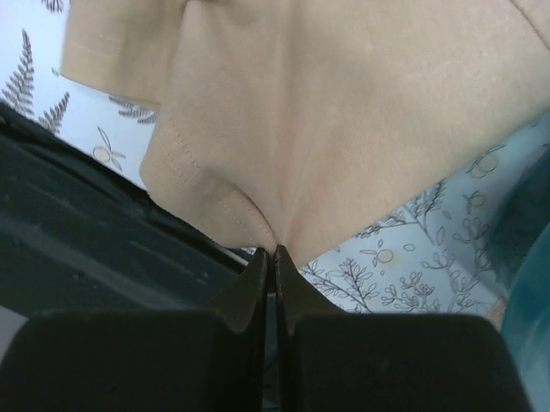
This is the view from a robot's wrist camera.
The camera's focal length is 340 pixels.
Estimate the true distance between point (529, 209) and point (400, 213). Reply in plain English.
Point (529, 209) and point (400, 213) are 0.057 m apart.
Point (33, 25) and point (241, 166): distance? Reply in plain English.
The 3D distance between point (33, 25) and point (241, 166) comes to 0.107 m.
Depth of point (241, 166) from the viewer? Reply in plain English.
Along the camera's viewing axis, point (241, 166) is 0.151 m out.
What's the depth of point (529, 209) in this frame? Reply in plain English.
From the viewpoint of this photo, point (529, 209) is 0.154 m away.
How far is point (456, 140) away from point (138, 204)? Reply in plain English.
As the crow flies, point (456, 140) to point (138, 204) is 0.161 m.
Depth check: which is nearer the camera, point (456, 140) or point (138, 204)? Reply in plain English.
When point (456, 140) and point (138, 204) are compared by distance to the camera, the closer is point (456, 140).
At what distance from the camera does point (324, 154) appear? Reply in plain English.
Point (324, 154) lies at roughly 0.151 m from the camera.
